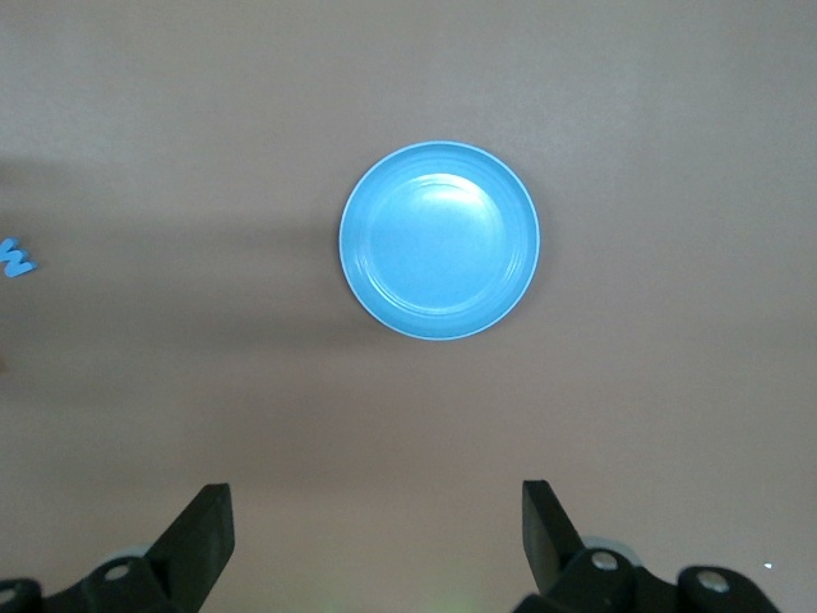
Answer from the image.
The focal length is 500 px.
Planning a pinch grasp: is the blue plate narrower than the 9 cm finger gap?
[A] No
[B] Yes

[A] No

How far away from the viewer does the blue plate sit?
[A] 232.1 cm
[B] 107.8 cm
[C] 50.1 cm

[C] 50.1 cm

